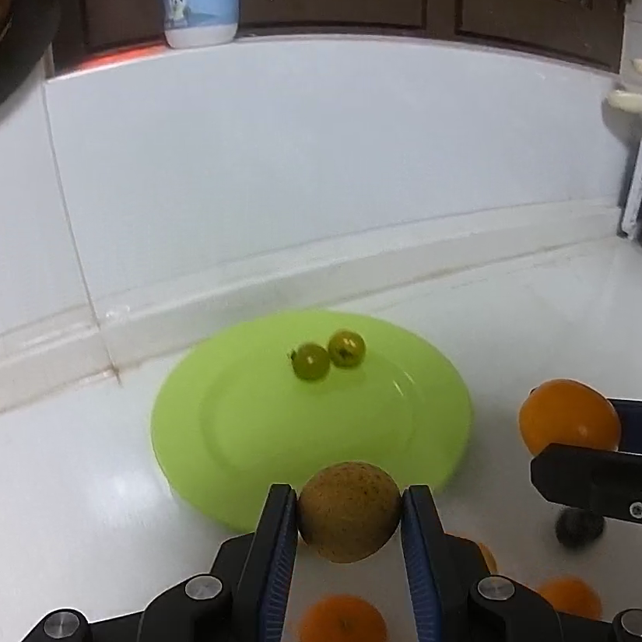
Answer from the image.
If the green plate at x=198, y=425 were picked up and set down at the brownish fruit at x=349, y=511, it would have traveled across the image to the right.
With the brownish fruit at x=349, y=511 as reference, camera depth of the green plate at x=198, y=425: farther.
